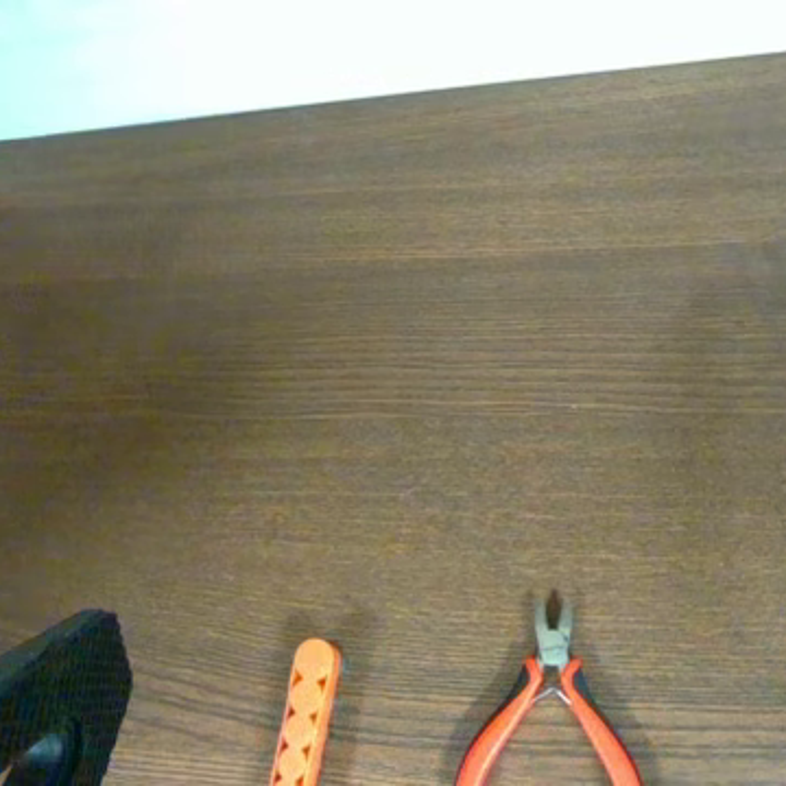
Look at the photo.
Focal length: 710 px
My fingers vs the red-black pliers: how far apart, left to right? (Unit: mm) No need to be exact. Use a full sentence.
The arm's lateral step to align the jaws with the red-black pliers is 40 mm to the right.

How far is the red-black pliers from where the picture was taken? (Unit: mm) No need to be exact. Use a full sentence.
From the lens, the red-black pliers are about 321 mm away.

